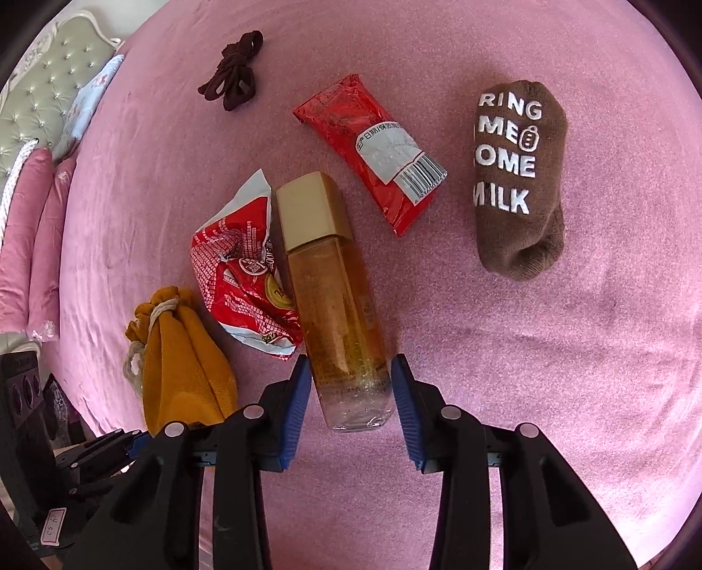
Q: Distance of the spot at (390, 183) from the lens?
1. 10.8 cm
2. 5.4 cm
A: 1
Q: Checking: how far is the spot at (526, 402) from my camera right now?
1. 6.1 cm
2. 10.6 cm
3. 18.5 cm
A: 2
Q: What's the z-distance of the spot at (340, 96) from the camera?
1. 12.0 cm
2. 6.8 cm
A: 1
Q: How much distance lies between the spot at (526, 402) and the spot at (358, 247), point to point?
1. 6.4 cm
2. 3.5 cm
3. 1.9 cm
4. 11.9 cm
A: 4
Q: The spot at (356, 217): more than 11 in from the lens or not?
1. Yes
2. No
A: 2
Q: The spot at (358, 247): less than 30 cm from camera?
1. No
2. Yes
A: 2
